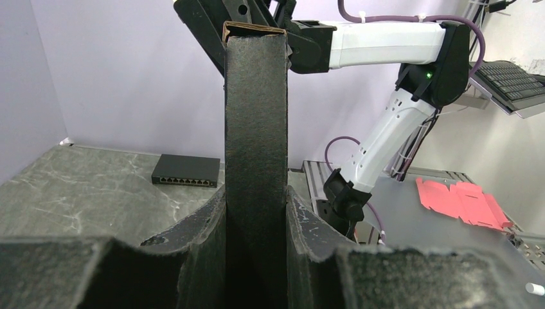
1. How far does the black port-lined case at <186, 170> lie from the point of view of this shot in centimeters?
71.0 cm
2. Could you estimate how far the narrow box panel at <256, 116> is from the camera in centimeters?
11.3 cm
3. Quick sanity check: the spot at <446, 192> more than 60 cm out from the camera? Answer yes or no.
Yes
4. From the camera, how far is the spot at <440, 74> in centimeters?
41.4 cm
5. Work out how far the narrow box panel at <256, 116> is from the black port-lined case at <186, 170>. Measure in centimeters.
63.6 cm
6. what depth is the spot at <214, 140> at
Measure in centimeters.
83.3 cm
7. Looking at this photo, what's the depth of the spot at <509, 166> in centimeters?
102.6 cm
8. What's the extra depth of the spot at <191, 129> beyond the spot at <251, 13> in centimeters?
56.4 cm
